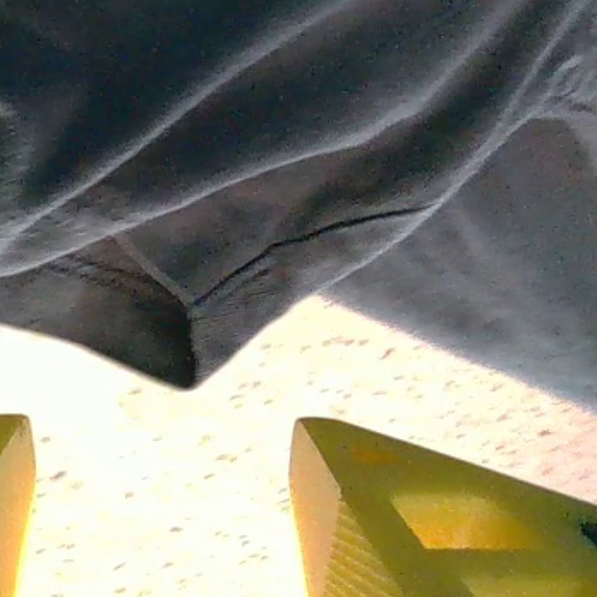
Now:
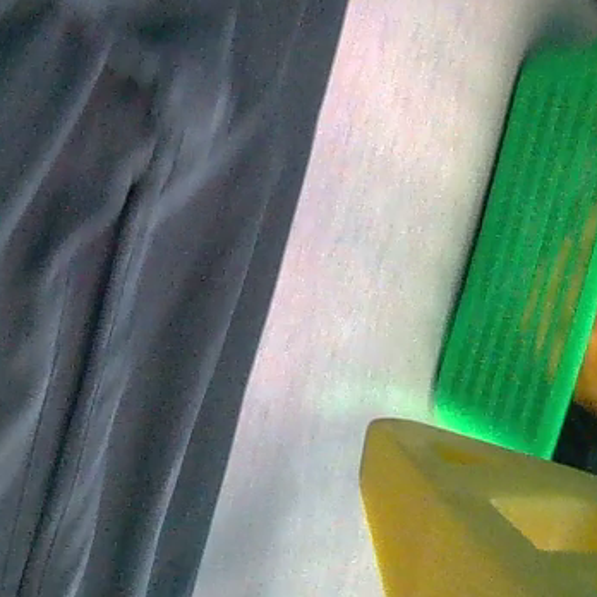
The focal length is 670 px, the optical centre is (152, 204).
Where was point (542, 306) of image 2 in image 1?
out of view
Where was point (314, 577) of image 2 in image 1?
out of view
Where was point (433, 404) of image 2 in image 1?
out of view
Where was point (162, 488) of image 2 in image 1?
out of view
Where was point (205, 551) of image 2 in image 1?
out of view
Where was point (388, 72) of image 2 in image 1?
out of view
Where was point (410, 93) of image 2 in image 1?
out of view
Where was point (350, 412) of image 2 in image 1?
out of view
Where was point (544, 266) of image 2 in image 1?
out of view
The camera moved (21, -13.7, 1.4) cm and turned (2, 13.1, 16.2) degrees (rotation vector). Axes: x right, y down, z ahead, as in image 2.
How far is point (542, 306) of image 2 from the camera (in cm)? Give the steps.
Match in image 1: out of view, so can't triangulate
Depth ≈ 45.0 cm
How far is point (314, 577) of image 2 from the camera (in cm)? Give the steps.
Match in image 1: out of view, so can't triangulate
Depth ≈ 46.6 cm
